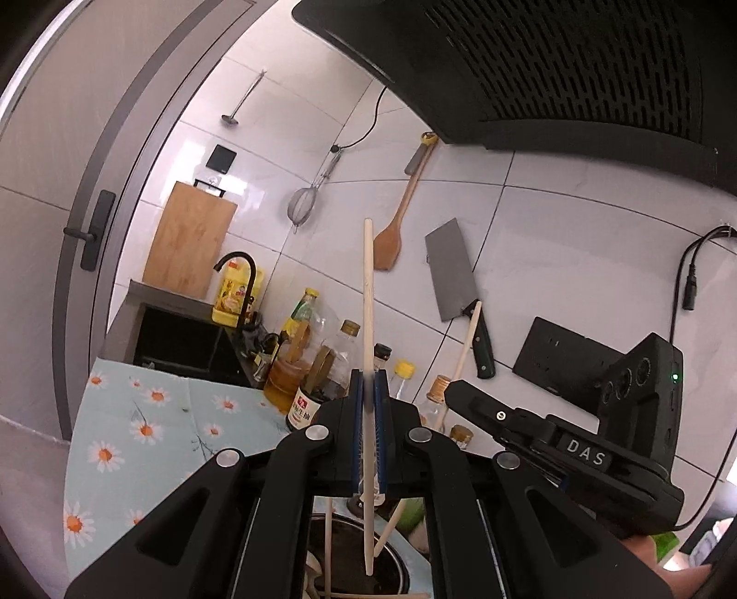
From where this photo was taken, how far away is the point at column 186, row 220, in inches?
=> 31.0 inches
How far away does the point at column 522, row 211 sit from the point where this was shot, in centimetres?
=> 42.2 centimetres
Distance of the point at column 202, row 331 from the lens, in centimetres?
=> 88.4 centimetres
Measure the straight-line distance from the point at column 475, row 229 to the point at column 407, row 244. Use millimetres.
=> 159 millimetres
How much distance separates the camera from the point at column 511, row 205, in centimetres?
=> 44.0 centimetres
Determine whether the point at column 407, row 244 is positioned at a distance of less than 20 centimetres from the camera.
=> no
